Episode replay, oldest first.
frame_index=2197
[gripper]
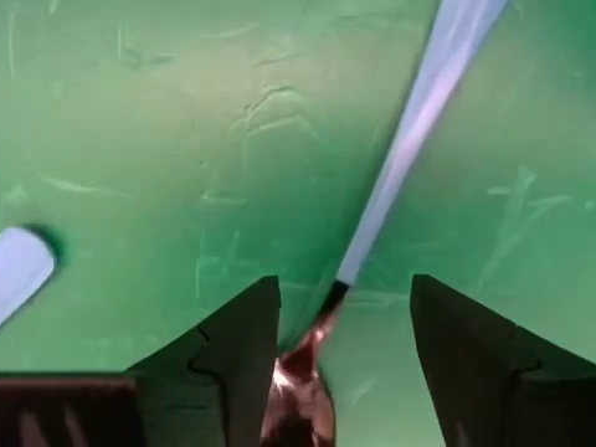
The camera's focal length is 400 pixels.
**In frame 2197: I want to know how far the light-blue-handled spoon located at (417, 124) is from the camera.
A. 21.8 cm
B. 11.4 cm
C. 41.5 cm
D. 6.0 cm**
B. 11.4 cm

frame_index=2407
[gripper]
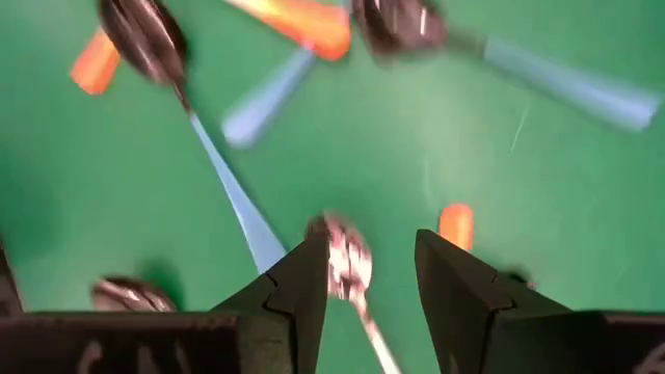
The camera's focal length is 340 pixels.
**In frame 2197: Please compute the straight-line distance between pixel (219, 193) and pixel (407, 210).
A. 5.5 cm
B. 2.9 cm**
A. 5.5 cm

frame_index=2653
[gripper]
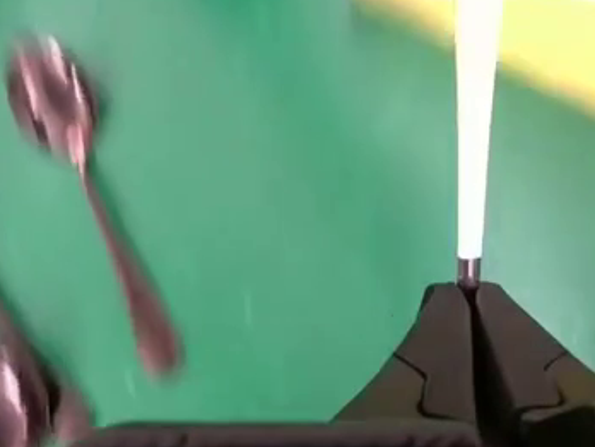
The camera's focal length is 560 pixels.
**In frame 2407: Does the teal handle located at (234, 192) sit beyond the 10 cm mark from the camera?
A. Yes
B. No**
A. Yes

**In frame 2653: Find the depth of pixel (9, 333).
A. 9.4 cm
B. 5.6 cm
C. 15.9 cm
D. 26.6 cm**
D. 26.6 cm

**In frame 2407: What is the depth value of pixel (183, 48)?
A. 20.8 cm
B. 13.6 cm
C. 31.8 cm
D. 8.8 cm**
A. 20.8 cm

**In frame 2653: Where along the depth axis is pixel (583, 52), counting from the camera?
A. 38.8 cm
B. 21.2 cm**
B. 21.2 cm

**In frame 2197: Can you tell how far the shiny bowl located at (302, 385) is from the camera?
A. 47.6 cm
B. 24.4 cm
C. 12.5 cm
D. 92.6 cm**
C. 12.5 cm

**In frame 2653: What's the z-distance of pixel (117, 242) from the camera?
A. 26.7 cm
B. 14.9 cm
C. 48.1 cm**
A. 26.7 cm

